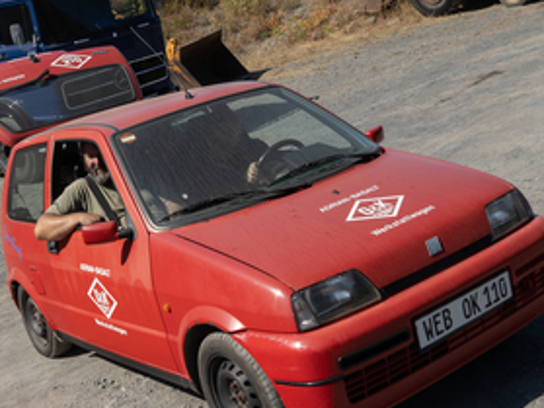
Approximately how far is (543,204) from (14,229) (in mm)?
3955

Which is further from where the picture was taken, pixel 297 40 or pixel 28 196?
pixel 297 40

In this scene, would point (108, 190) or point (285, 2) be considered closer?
point (108, 190)

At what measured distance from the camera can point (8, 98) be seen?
1022 cm

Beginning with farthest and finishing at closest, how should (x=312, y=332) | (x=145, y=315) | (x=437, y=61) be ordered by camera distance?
(x=437, y=61), (x=145, y=315), (x=312, y=332)

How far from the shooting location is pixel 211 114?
466 cm

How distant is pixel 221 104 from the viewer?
187 inches

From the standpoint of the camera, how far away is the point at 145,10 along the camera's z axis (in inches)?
563

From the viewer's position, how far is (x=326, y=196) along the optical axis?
4.12 meters

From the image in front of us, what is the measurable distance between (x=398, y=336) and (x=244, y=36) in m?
21.1

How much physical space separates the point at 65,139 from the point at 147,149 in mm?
693

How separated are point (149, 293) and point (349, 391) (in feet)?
3.77

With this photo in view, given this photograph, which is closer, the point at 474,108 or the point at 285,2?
the point at 474,108

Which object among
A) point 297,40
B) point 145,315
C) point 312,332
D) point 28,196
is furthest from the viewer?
point 297,40

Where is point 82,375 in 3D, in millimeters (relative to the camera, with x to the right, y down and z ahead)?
(-1188, 1074, 5229)

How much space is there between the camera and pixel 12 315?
22.2 ft

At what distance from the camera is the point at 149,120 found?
4581mm

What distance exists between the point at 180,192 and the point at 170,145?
352mm

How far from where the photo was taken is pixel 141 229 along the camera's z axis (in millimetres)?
4099

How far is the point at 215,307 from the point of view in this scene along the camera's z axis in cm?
367

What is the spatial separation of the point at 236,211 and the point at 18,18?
10324 millimetres

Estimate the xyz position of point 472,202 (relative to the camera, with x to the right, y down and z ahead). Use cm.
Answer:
(94, -1, 404)

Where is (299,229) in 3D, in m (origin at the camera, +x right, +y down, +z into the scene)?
(0.12, 0.11, 3.81)
